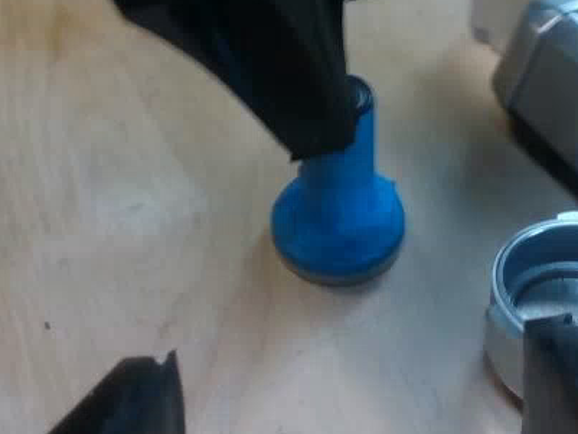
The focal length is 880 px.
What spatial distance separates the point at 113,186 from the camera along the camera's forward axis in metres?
0.361

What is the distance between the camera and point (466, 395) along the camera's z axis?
28.9cm

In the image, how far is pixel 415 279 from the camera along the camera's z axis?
32.3 cm

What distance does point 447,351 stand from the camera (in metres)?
0.301

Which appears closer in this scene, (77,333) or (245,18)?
(245,18)

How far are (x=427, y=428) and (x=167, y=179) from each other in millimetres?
149

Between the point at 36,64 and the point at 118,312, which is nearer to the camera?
the point at 118,312

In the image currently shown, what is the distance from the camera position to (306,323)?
31.2cm

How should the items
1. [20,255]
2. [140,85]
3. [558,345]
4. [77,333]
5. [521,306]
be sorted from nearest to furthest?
[558,345]
[521,306]
[77,333]
[20,255]
[140,85]

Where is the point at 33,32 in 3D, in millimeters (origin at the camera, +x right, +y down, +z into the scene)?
(-123, -89, 434)

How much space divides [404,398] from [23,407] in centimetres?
12.4

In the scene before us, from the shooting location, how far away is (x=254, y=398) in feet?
0.961

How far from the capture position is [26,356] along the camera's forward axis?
308 millimetres

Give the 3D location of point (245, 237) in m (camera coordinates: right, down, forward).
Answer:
(-0.017, 0.008, 0.340)

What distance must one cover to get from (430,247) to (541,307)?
5.5cm

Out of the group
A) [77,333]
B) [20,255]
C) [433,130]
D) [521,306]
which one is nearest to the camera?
[521,306]

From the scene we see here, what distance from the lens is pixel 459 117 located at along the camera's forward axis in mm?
381

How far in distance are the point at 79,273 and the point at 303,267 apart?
0.084m

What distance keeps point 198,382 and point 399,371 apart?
68 mm

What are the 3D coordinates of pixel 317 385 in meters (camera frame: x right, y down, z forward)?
(0.010, 0.056, 0.295)

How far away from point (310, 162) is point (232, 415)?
87 mm

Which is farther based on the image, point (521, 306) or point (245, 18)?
point (521, 306)

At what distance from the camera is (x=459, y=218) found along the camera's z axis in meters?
0.342
